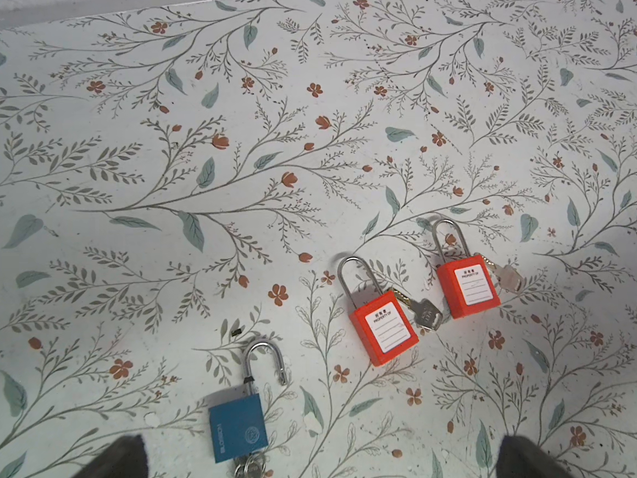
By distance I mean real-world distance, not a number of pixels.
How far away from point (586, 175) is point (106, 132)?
1.650 feet

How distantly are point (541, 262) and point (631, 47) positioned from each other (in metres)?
0.375

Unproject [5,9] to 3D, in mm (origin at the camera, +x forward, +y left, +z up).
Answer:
(386, 321, 221)

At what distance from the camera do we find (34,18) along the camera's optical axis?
379 millimetres

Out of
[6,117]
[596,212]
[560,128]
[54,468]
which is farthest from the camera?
[560,128]

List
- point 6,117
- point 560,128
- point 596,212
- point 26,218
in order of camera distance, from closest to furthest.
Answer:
point 26,218
point 6,117
point 596,212
point 560,128

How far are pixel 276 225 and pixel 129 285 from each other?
0.415ft

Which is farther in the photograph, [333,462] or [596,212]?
[596,212]

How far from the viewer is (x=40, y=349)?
27.0 cm

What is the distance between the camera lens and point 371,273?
12.79 inches

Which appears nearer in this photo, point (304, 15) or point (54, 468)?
point (54, 468)

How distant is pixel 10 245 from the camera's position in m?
0.292

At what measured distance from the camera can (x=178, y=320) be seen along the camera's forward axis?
0.292 metres

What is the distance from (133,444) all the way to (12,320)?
0.257 m

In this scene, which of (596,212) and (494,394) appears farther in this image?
(596,212)

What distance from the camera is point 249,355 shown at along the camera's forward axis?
0.927 feet

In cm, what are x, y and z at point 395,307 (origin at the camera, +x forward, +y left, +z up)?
(30.4, -6.3, -5.3)

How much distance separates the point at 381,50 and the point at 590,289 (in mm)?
328

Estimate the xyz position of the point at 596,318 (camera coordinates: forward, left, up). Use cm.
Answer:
(35.2, -26.8, -7.2)

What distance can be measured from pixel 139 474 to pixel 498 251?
0.352 m

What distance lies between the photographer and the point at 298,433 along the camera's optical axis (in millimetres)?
276

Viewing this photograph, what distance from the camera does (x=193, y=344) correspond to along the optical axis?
28.7 cm

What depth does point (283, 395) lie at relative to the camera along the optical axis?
284 mm
